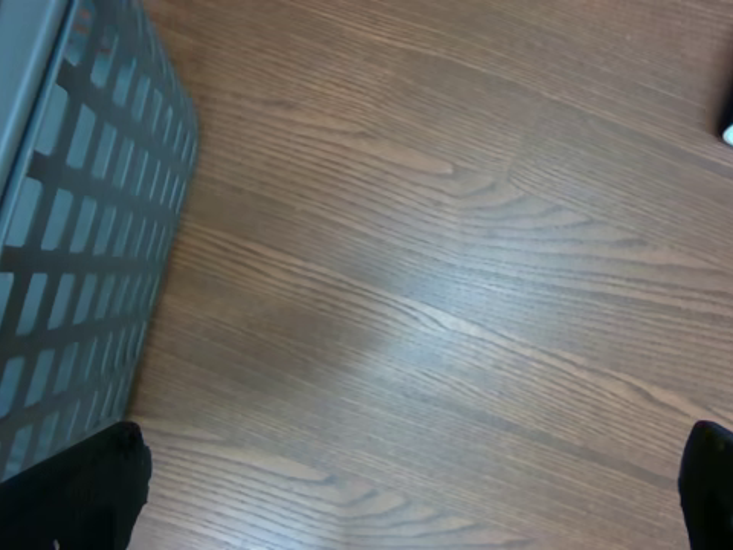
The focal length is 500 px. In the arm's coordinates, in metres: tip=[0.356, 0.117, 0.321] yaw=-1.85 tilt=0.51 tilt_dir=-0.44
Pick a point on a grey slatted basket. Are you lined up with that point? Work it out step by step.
Grey slatted basket: pixel (40, 182)
Spot straight below the gripper: (354, 333)
Error right in the picture: about -0.124 m
Error up in the picture: about 0.072 m
Picture right, in the arm's axes = (cos(yaw), sin(yaw)) = (cos(-1.85), sin(-1.85)) = (-0.276, -0.961)
Picture up, in the arm's axes = (-sin(yaw), cos(yaw)) = (0.961, -0.276)
Move = error right * picture right + error up * picture up = -0.124 * (-0.276, -0.961) + 0.072 * (0.961, -0.276) = (0.103, 0.099) m
New position = tip + move = (0.356, 0.117) + (0.103, 0.099) = (0.459, 0.216) m
Length of the move = sqrt(0.103^2 + 0.099^2) = 0.143 m
Lined up (within 0.02 m)? 0.143 >= 0.02, so no
